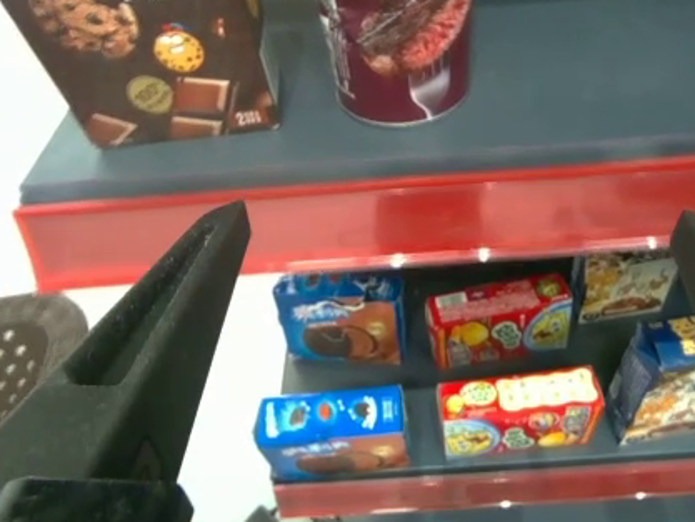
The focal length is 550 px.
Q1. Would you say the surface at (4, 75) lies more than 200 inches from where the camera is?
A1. No

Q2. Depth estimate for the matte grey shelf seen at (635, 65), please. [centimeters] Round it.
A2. Roughly 26 centimeters

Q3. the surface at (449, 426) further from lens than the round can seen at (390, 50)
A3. Yes

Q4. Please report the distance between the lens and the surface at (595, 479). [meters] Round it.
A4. Roughly 0.54 meters

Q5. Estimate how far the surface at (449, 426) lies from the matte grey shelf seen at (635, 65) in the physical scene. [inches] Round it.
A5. Roughly 14 inches

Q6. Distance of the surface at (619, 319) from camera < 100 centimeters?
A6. Yes

